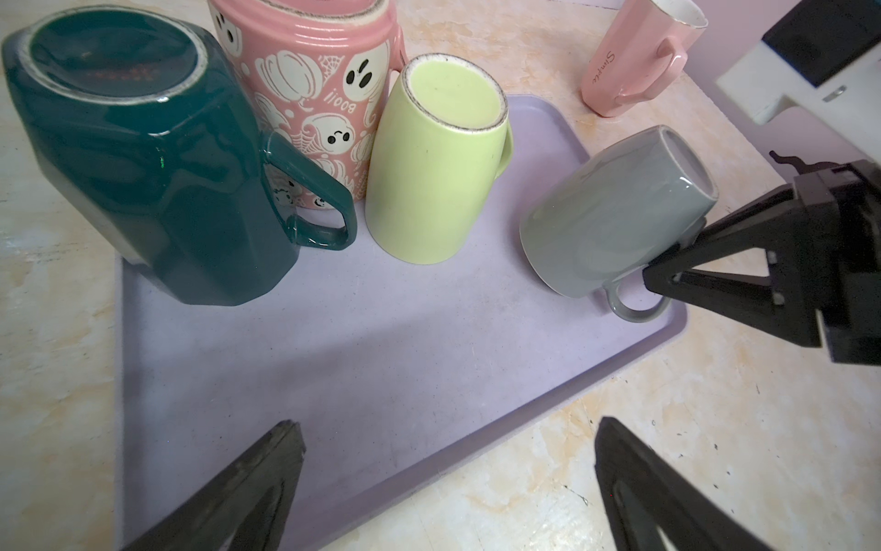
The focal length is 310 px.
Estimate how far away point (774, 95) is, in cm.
13.9
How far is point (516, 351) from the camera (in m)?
0.215
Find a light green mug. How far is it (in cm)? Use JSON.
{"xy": [445, 138], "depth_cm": 14.7}
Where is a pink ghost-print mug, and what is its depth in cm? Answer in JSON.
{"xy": [313, 54], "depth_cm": 13.4}
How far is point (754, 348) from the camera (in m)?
0.287
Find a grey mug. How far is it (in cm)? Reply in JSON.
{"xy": [631, 205], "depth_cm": 17.6}
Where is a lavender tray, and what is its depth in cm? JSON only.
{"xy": [411, 360], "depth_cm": 19.2}
